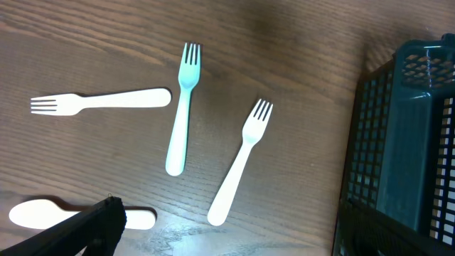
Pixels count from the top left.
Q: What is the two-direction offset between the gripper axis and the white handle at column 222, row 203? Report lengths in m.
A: left by 0.009, down by 0.134
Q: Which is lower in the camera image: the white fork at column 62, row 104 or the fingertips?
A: the fingertips
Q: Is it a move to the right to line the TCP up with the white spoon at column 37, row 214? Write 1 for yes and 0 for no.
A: 0
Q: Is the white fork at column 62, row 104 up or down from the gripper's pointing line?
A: down
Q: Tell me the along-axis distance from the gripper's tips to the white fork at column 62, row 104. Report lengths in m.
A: 0.191
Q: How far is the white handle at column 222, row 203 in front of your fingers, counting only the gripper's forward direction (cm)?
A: 14.1
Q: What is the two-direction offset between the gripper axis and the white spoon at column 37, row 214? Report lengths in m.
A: left by 0.223, down by 0.135
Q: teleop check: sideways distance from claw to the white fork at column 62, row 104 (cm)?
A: left by 20.3
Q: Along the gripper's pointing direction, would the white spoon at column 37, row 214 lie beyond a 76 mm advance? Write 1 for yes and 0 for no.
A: 1
